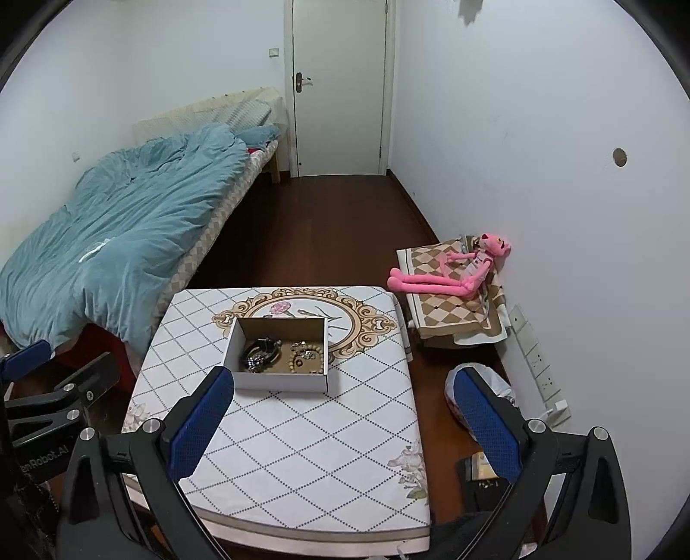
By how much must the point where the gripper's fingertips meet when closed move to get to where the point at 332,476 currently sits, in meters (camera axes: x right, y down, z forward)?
(-0.018, 0.256, 0.222)

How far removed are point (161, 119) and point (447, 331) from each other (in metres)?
2.885

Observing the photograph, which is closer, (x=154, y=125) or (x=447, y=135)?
(x=447, y=135)

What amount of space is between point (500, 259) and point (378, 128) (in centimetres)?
191.5

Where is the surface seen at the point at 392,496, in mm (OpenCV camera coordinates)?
(77, 320, 323)

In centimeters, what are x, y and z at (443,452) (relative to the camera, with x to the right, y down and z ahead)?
(34.5, 54.9, 74.6)

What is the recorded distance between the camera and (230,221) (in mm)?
1839

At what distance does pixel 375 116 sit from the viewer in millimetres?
2066

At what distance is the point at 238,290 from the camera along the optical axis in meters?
0.650

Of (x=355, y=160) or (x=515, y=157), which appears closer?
(x=515, y=157)

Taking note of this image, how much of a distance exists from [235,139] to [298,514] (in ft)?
6.127

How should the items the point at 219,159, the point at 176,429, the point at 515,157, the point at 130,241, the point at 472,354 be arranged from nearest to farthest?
the point at 176,429, the point at 130,241, the point at 515,157, the point at 472,354, the point at 219,159

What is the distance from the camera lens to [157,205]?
2.567 ft

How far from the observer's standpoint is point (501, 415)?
2.83 inches

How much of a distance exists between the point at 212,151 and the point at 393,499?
5.626 ft

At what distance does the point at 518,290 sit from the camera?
806 millimetres

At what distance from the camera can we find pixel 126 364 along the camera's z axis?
1.760 feet

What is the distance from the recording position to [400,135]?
1.970 metres

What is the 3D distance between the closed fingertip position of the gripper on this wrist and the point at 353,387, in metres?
0.370

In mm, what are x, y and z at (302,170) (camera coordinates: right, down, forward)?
(-399, -1218, 2423)

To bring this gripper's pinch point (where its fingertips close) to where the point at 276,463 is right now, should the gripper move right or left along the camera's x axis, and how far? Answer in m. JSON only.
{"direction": "left", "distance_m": 0.110}

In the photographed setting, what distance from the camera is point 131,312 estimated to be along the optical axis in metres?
0.475

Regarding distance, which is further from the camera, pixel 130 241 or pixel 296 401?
pixel 130 241

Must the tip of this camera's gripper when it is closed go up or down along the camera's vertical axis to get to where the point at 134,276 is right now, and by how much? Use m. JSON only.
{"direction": "up", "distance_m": 0.078}

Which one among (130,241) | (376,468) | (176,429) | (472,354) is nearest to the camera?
(176,429)

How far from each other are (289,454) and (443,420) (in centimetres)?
67.0

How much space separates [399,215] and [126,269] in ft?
5.913
